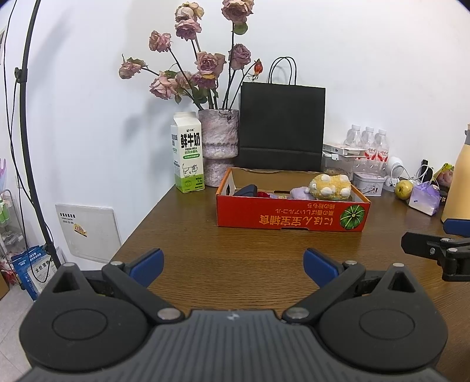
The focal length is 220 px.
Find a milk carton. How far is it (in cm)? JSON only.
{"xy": [188, 153], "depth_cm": 60.2}
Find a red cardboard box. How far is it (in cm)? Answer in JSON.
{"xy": [290, 217], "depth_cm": 42.6}
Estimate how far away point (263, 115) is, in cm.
60.7
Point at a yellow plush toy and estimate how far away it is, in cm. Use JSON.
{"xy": [330, 186], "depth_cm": 43.7}
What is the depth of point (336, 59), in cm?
60.4
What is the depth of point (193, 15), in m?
0.42
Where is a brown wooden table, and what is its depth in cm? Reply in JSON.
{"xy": [235, 252], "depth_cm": 37.2}
